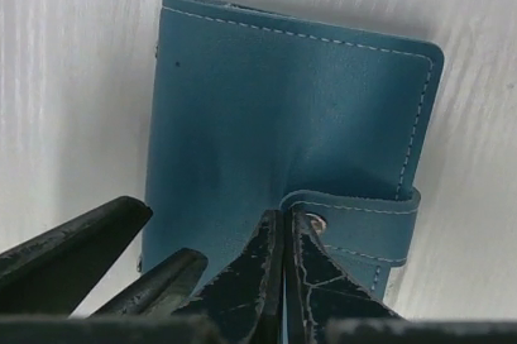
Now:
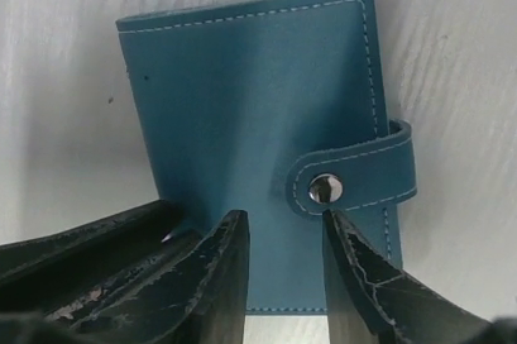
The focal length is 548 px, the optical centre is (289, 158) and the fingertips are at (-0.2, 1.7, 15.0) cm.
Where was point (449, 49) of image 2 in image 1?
[515, 99]
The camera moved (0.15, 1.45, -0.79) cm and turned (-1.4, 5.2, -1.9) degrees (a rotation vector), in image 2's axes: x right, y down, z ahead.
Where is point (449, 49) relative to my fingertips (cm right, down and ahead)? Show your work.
Match in image 1: (515, 99)
Lens distortion: small
With the camera's turn undone = (515, 99) rotated by (1.4, -5.2, 1.9) degrees = (461, 94)
Parallax in y = 94 - 49 = 45 px
Pixels from centre = 94 - 158 = -64 px
Depth = (focal length * move down - pixels from centre * move ahead) / parallax = (548 * 1.45 - (-64) * (-0.79)) / 45 = (794.6 - 50.56) / 45 = 744.04 / 45 = 16.5 cm
Right of the camera = (x - centre x) * depth / focal length = (449 - 289) * 16.5 / 548 = 4.8 cm
Down from the camera = (y - centre y) * depth / focal length = (49 - 158) * 16.5 / 548 = -3.3 cm
Offset = (right, down, depth) - fingertips = (4.8, -3.3, 16.5) - (-0.2, 1.7, 15.0) = (5.0, -5.0, 1.5) cm
If I closed now, would that point be between the fingertips? no
